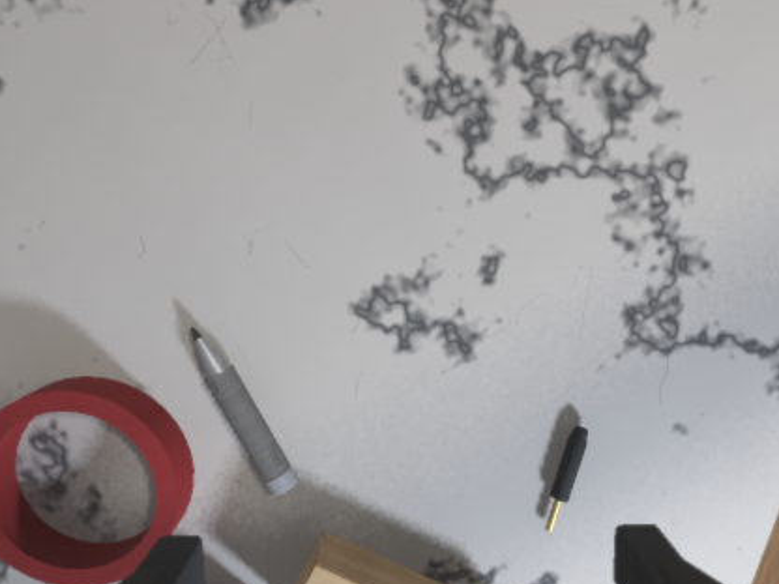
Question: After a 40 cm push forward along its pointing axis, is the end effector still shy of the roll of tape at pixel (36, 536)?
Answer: No.

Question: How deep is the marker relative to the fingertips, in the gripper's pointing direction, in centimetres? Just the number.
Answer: 17.7

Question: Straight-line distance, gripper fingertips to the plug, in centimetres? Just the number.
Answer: 20.7

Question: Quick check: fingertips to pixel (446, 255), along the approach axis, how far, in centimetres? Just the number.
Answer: 19.0

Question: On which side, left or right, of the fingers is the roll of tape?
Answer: left

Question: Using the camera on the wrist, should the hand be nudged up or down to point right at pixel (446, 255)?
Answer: up

